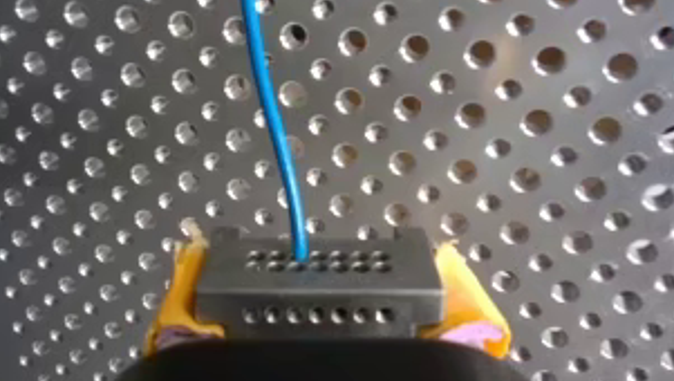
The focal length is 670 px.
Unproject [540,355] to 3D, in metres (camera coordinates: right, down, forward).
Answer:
(0.075, 0.060, 0.254)

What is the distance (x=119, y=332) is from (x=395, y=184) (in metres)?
0.15

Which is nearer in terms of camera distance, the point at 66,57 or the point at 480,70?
the point at 480,70

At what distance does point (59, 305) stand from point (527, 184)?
208mm

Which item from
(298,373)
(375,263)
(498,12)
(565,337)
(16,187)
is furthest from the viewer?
(16,187)

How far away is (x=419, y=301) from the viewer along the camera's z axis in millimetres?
117

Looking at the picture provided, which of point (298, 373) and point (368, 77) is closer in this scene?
point (298, 373)

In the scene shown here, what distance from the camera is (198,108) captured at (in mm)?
240

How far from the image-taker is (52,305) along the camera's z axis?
30.1 cm

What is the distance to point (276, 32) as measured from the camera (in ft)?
0.73

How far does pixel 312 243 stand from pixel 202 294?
25 millimetres

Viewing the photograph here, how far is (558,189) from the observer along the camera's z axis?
224 mm

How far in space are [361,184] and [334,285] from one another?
12.3 centimetres

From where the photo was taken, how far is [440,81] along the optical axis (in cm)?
22.0

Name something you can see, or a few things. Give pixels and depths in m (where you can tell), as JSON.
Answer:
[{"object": "grey connector", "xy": [321, 270], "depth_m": 0.125}, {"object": "blue cable", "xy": [269, 93]}]

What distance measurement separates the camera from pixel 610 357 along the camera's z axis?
247mm

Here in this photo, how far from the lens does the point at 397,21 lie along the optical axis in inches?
8.31

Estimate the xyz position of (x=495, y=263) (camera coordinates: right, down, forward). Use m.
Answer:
(0.056, 0.026, 0.241)
